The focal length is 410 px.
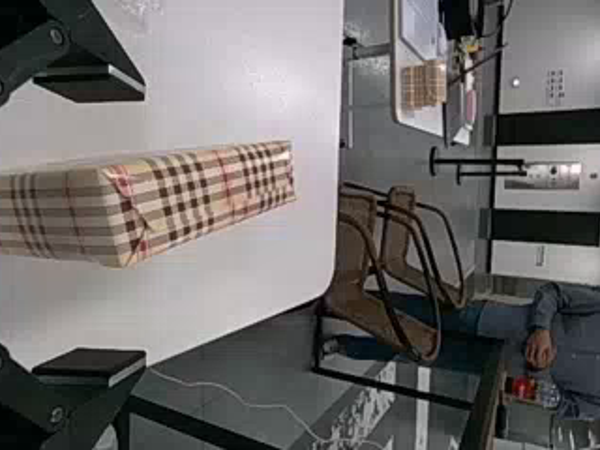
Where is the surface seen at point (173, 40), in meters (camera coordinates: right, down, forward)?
(-0.083, -0.122, 0.273)

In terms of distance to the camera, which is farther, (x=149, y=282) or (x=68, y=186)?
(x=149, y=282)

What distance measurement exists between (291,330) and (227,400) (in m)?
0.483

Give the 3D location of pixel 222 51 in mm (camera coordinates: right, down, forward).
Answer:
(-59, -132, 314)

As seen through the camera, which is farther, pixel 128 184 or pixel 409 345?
pixel 409 345

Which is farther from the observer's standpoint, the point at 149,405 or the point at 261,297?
the point at 149,405

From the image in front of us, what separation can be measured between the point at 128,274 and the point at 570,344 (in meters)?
1.902

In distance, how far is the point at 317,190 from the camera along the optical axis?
452 millimetres

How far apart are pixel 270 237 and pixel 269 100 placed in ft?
0.406

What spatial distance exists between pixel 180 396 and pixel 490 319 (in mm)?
1322

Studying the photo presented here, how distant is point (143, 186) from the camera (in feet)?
0.419

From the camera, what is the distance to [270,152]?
0.600ft

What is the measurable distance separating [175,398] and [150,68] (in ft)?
4.511

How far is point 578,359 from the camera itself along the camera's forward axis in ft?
5.237

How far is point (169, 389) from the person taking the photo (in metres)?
1.383

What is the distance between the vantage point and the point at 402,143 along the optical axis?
336.5 cm

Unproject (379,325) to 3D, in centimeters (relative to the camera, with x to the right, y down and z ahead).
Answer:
(26.3, 32.9, 132.2)

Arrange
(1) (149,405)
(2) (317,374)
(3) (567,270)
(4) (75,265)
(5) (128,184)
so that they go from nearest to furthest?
1. (5) (128,184)
2. (4) (75,265)
3. (1) (149,405)
4. (2) (317,374)
5. (3) (567,270)

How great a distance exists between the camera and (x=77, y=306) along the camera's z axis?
22.5 centimetres

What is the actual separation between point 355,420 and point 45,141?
2.972 metres

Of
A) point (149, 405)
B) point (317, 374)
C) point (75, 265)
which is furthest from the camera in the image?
point (317, 374)

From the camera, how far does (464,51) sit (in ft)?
5.315

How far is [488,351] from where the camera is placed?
1710mm
